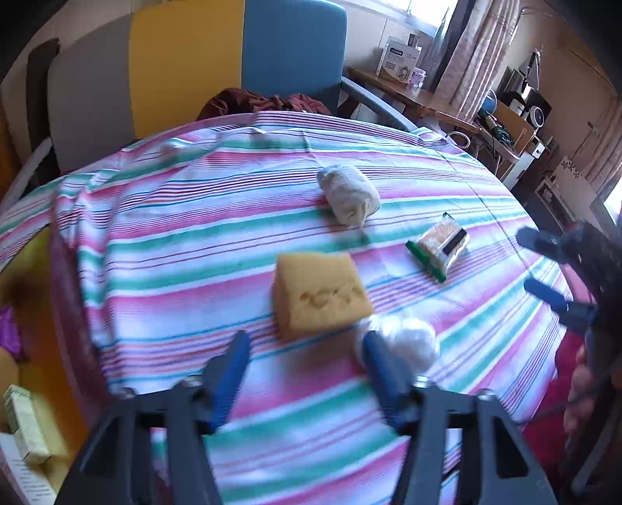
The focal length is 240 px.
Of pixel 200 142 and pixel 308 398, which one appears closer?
pixel 308 398

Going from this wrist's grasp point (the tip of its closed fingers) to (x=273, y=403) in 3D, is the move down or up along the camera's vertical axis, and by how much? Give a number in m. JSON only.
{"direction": "down", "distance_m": 0.060}

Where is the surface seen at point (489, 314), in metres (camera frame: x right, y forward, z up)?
(0.226, 0.227, -0.053)

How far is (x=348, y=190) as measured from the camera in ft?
0.761

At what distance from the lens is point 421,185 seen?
1.108 ft

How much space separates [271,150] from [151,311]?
255 millimetres

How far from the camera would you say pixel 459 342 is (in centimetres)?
20.1

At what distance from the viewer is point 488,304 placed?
23.5 cm

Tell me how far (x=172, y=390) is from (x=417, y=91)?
1328 mm

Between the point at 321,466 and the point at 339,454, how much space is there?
0.016m

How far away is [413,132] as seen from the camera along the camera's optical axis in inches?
19.86

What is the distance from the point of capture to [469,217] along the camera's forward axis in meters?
0.325

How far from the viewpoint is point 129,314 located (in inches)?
5.99

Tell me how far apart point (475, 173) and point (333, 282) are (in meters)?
0.540

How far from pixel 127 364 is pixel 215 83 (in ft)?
2.661

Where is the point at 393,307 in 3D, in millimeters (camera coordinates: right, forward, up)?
(82, 212, -34)

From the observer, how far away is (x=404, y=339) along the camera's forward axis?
0.513 ft

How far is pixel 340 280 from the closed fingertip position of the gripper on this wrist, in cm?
6.3

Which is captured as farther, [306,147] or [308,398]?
[306,147]

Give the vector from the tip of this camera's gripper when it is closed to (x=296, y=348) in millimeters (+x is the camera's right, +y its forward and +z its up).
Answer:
(-7, 47, -25)

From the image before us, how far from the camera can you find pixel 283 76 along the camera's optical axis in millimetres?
611

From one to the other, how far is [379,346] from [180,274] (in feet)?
0.565

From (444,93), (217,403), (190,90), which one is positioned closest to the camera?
(217,403)

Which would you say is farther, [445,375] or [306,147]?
[306,147]

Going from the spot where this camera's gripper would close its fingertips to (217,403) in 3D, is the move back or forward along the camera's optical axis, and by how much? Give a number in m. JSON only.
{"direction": "back", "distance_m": 0.063}

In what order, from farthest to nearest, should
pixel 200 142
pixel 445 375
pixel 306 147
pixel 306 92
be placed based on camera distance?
pixel 306 92, pixel 306 147, pixel 200 142, pixel 445 375

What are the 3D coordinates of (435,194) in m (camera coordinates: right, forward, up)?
(0.211, 0.336, 0.126)
